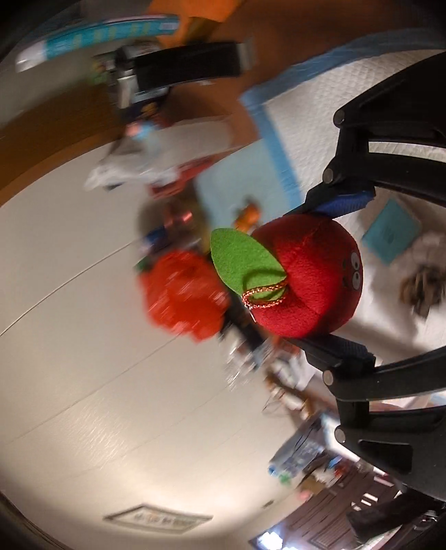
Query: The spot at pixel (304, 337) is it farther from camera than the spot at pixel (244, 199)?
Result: no
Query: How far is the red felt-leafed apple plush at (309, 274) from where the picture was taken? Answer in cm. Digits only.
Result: 8.5
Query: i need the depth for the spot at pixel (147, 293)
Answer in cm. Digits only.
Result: 54.2
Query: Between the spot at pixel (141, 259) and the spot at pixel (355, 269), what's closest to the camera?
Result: spot at pixel (355, 269)
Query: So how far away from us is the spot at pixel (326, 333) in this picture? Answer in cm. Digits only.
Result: 9.4
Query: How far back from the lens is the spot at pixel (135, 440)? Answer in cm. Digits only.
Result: 69.7
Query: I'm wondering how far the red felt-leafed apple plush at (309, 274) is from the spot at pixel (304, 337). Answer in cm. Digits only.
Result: 3.3
